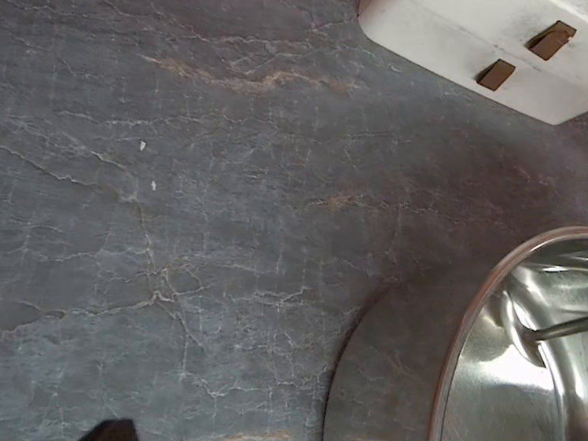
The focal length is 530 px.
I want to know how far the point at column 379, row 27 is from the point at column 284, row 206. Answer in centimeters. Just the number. 18.0
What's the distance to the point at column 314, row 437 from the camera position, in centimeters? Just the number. 42.0
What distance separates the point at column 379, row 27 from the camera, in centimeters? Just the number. 47.0
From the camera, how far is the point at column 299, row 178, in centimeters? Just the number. 44.6
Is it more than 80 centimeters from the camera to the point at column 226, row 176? nope
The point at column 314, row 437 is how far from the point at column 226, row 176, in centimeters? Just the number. 19.4
